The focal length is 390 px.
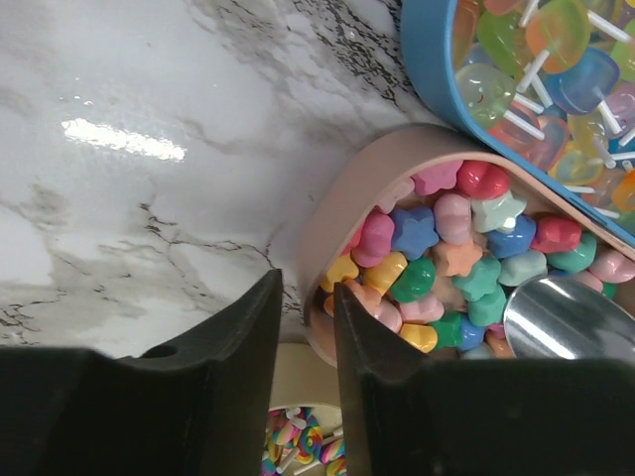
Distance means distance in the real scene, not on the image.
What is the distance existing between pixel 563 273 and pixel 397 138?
0.396ft

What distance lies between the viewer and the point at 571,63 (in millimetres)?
129

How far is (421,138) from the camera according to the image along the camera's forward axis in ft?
0.452

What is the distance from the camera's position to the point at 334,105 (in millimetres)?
147

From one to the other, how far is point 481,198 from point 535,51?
0.180ft

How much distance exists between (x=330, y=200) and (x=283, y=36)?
0.196 feet

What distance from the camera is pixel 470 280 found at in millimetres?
183

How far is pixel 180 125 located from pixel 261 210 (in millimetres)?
46

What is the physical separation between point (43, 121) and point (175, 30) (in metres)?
0.055

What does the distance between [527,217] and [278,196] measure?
114 millimetres

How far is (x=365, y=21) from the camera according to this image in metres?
0.134

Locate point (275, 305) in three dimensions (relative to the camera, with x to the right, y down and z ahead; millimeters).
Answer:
(-15, 21, 131)

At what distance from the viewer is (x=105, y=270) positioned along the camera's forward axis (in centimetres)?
16.5

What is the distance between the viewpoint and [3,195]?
14.1cm

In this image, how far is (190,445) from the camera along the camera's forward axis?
0.059m

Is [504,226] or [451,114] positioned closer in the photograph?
[451,114]

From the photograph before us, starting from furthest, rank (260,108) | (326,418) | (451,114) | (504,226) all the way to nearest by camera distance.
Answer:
1. (326,418)
2. (504,226)
3. (260,108)
4. (451,114)

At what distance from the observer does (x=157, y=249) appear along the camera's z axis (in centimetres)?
16.4

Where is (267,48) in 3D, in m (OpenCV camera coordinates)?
(-0.018, -0.067, 0.133)

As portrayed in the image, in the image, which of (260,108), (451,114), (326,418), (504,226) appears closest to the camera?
(451,114)

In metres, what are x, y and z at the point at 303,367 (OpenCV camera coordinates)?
(-0.008, 0.060, 0.186)

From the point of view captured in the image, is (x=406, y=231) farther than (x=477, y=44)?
Yes

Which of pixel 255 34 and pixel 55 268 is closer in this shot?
pixel 255 34
